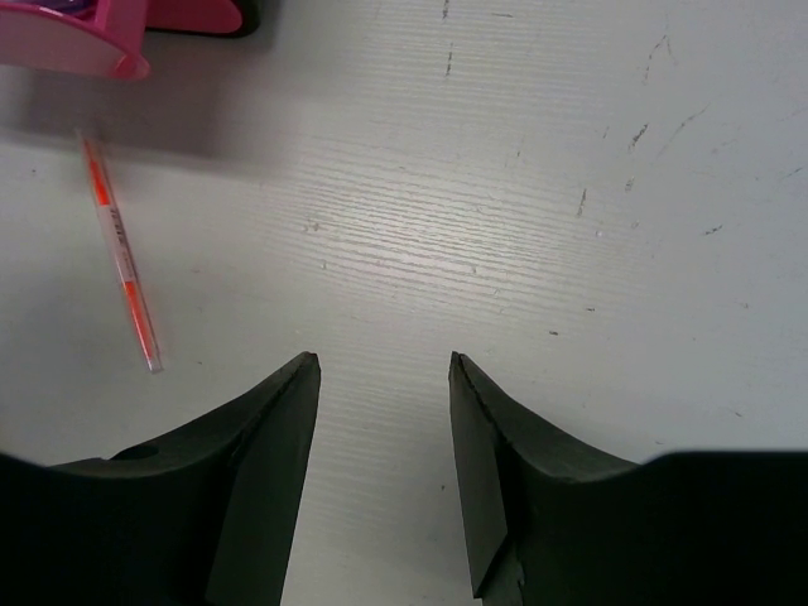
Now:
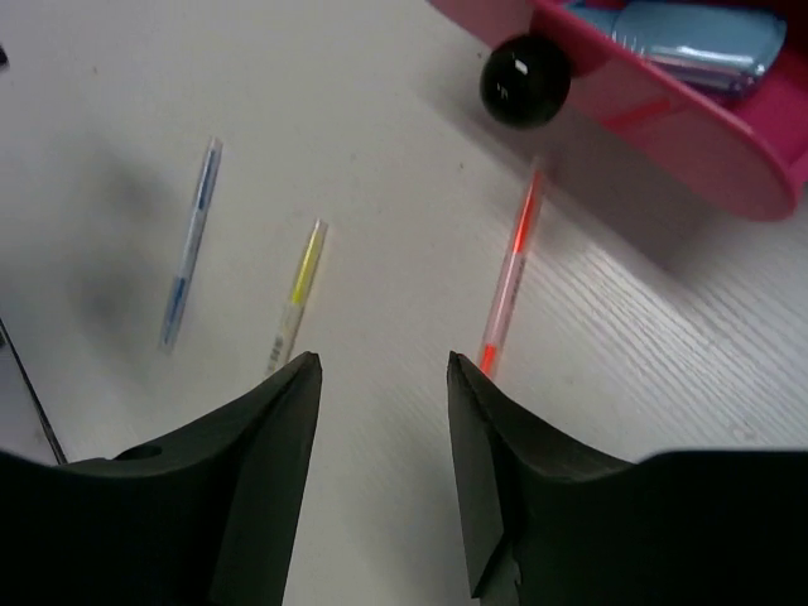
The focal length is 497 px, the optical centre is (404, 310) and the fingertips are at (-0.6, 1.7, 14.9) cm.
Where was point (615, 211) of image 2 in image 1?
[155, 136]
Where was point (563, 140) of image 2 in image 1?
[94, 106]
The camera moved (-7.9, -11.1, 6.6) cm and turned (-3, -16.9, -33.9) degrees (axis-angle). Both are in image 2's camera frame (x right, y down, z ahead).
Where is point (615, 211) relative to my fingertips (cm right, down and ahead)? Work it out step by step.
Same point in image 1: (155, 136)
Lens distortion: small
Without the rotation = (155, 136) rotated by (3, 16.9, 33.9) degrees = (444, 55)
Disparity in x = 444 - 615 = -171 px
Pixels from centre = 444 - 404 = 40 px
Depth = (focal length × move right - pixels from centre × move ahead) / disparity = (497 × (-7.9) - 40 × 6.6) / (-171) = (-3926.3 - 264) / (-171) = -4190.3 / (-171) = 24.5 cm
Right of the camera = (x - centre x) × depth / focal length = (615 - 404) × 24.5 / 497 = 10.4 cm
Down from the camera = (y - centre y) × depth / focal length = (211 - 310) × 24.5 / 497 = -4.9 cm
From the fingertips = (right, down, depth) - fingertips = (10.4, -4.9, 24.5) - (-0.6, 1.7, 14.9) = (11.0, -6.6, 9.6) cm
If I closed now, would that point be between the fingertips? no
